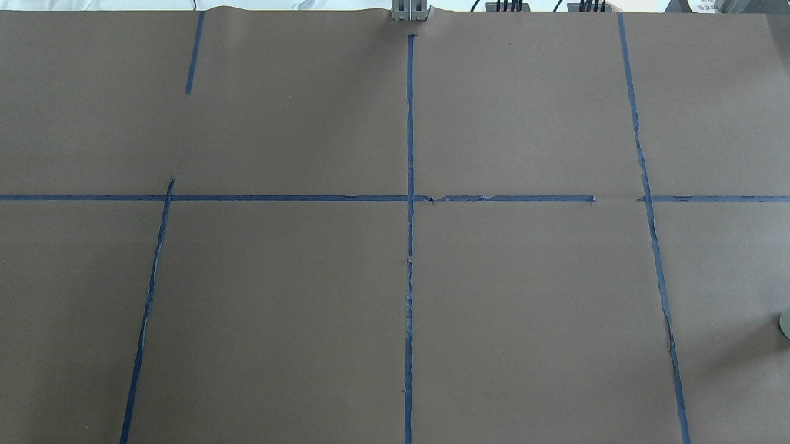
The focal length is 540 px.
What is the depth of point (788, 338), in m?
0.815
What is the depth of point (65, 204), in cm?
88.8
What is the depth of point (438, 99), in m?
0.971
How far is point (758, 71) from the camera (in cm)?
99.1
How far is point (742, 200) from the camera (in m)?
0.899
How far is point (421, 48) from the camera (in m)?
1.011
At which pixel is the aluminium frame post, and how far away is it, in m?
(408, 3), 0.990 m
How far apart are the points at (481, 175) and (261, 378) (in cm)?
48.1
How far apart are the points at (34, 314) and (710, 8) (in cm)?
133.4
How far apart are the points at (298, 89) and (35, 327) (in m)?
0.571
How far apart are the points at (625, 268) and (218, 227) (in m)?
0.660
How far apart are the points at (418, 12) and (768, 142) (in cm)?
66.9
